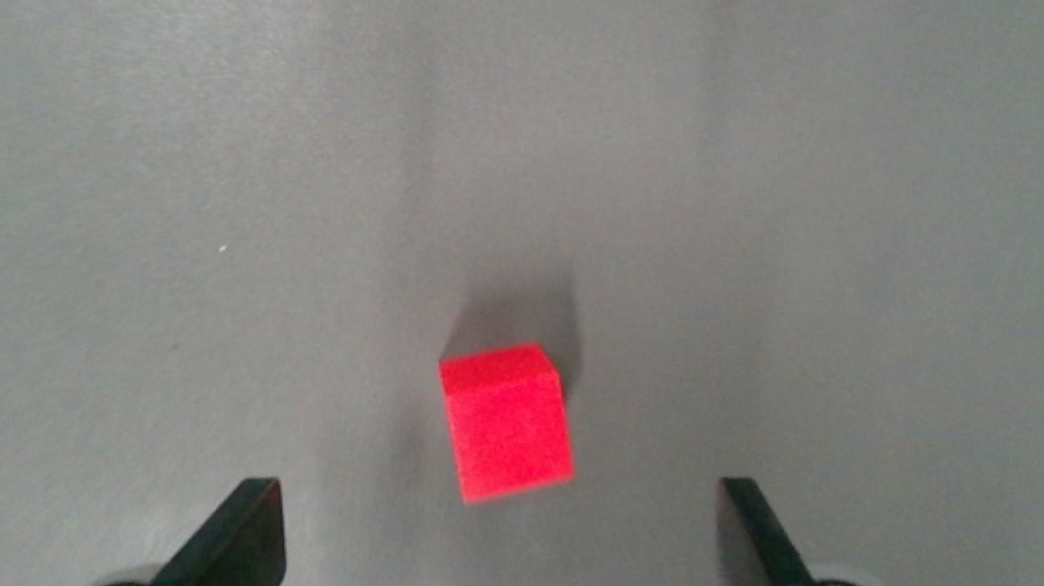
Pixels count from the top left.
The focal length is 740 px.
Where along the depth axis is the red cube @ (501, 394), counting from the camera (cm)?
21.5
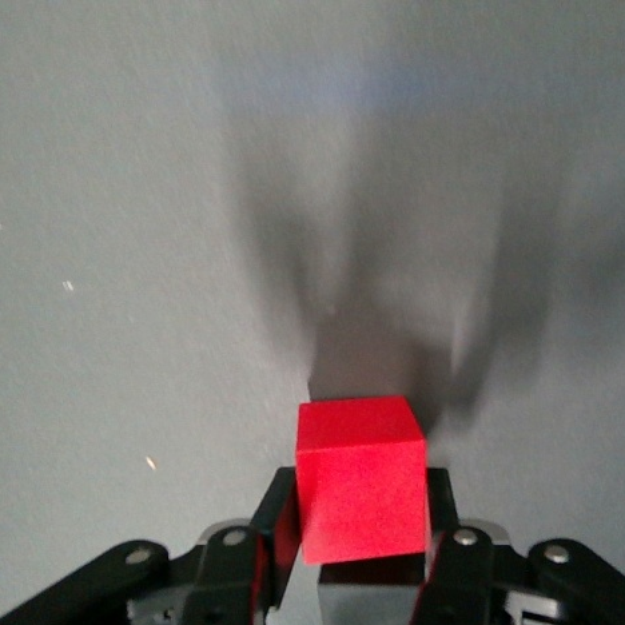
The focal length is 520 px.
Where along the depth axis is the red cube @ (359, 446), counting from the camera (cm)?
14.3
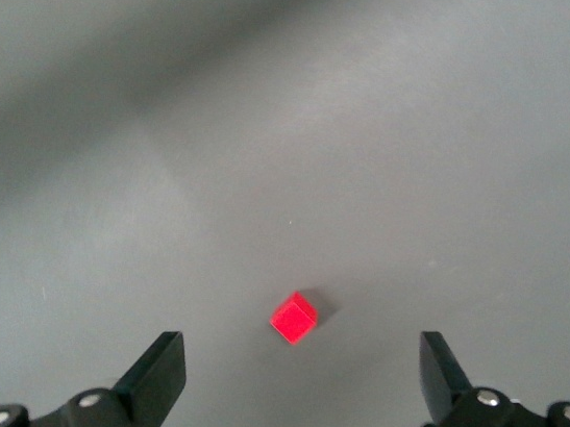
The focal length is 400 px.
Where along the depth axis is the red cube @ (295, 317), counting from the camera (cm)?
43.6
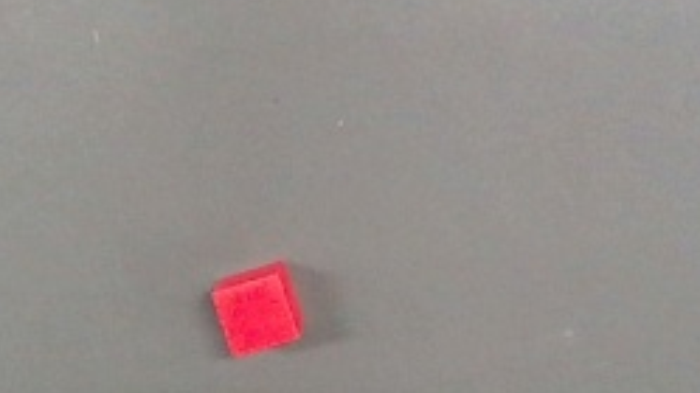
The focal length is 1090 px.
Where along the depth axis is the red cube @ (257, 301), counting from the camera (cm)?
56.6
